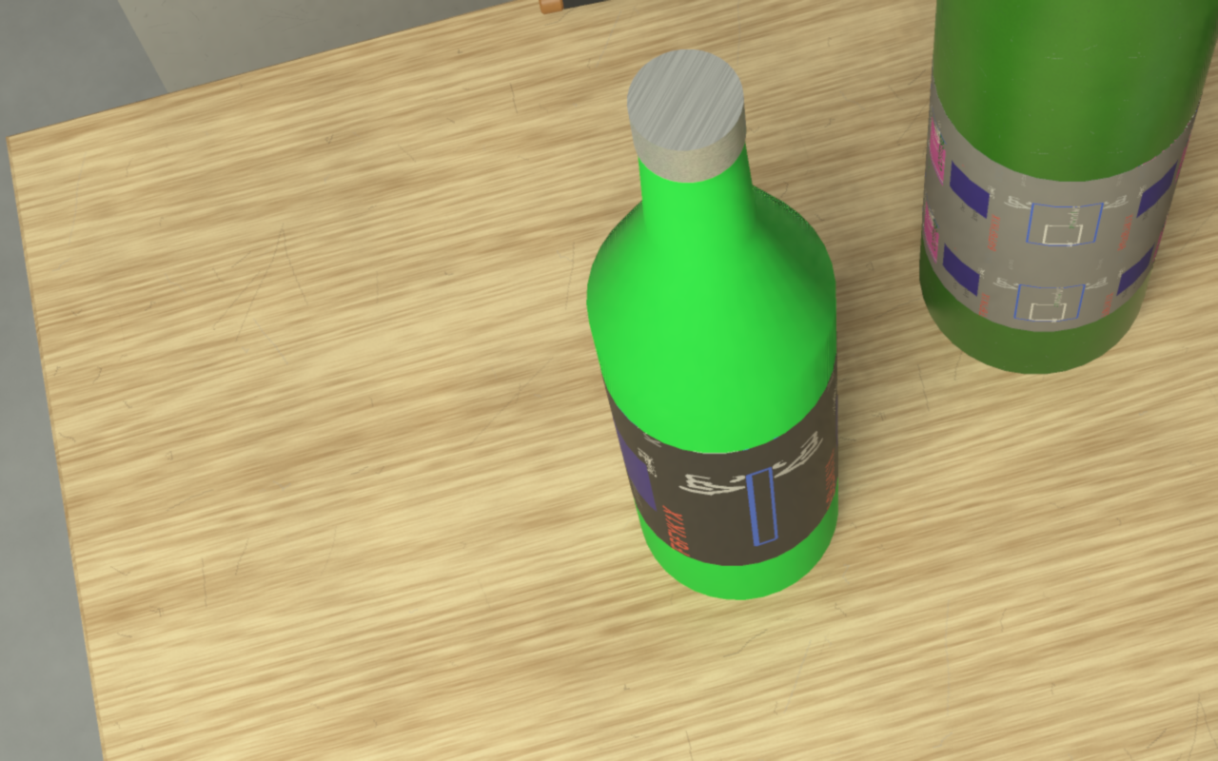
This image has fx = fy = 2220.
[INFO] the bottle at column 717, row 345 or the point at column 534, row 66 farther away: The point at column 534, row 66.
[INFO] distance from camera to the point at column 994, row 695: 80.3 cm.
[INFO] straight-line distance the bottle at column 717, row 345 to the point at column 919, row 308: 24.5 cm.
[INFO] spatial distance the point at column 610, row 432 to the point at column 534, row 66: 17.0 cm.
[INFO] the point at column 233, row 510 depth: 86.2 cm.
